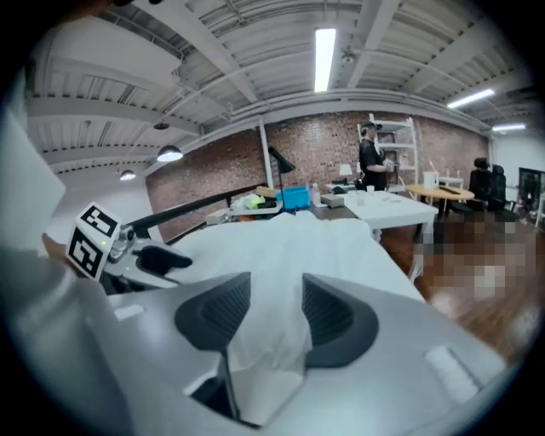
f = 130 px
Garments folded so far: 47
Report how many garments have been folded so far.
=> 47 garments
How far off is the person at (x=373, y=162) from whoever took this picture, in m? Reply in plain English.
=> It's about 1.20 m away.
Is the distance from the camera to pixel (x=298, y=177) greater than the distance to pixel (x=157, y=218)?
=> Yes
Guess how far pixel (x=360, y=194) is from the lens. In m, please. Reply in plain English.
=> Estimated at 0.86 m.
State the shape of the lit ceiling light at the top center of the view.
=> A long, narrow rectangle
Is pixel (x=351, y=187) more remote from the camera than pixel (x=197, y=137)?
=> No
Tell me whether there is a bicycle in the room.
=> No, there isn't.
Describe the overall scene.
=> A wide fisheye view shows a large indoor workspace with exposed ceiling beams and bright lights. Dark gripper fingers are in the foreground over white fabric, with another gripper-like device bearing black-and-white markers to the left. Farther back are tables with assorted items, dark chairs and someone standing near a shelf.
